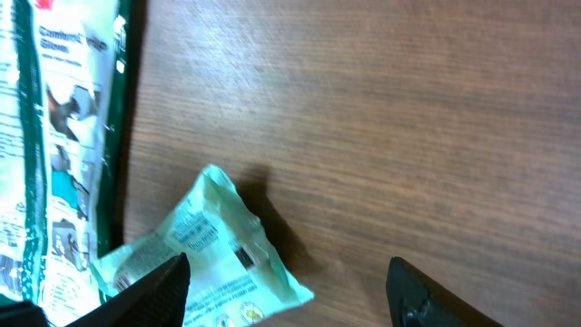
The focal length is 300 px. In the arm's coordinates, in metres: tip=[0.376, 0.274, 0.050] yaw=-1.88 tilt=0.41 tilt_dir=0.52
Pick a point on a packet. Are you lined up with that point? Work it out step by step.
Packet: at (245, 287)
Going straight down, the gripper lands at: (323, 213)
Error right in the picture: about -0.031 m
Error up in the picture: about -0.031 m
Picture right, in the arm's axes = (cos(yaw), sin(yaw)) = (cos(-1.88), sin(-1.88)) = (-0.304, -0.953)
Picture up, in the arm's axes = (-sin(yaw), cos(yaw)) = (0.953, -0.304)
Move = error right * picture right + error up * picture up = -0.031 * (-0.304, -0.953) + (-0.031) * (0.953, -0.304) = (-0.020, 0.039) m
Goal = tip + move = (0.376, 0.274) + (-0.020, 0.039) = (0.356, 0.313) m
Length of the move = sqrt((-0.020)^2 + 0.039^2) = 0.044 m
Lined up (within 0.02 m)? 0.044 >= 0.02, so no
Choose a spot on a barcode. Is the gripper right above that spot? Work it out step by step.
Barcode: at (14, 289)
Going straight down, the gripper lands at: (323, 213)
Error right in the picture: about -0.243 m
Error up in the picture: about -0.087 m
Picture right, in the arm's axes = (cos(yaw), sin(yaw)) = (cos(-1.88), sin(-1.88)) = (-0.304, -0.953)
Picture up, in the arm's axes = (-sin(yaw), cos(yaw)) = (0.953, -0.304)
Move = error right * picture right + error up * picture up = -0.243 * (-0.304, -0.953) + (-0.087) * (0.953, -0.304) = (-0.009, 0.258) m
Goal = tip + move = (0.376, 0.274) + (-0.009, 0.258) = (0.367, 0.532) m
Length of the move = sqrt((-0.009)^2 + 0.258^2) = 0.258 m
Lined up (within 0.02 m)? 0.258 >= 0.02, so no
